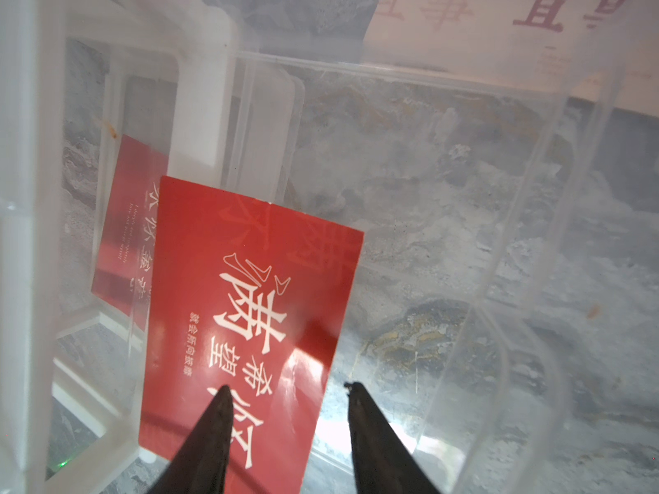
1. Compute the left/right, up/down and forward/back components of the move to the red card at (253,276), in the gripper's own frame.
left: 1.6 cm, up: 3.0 cm and forward: 2.7 cm
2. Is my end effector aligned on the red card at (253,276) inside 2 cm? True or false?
false
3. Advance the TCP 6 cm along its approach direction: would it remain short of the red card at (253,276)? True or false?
false
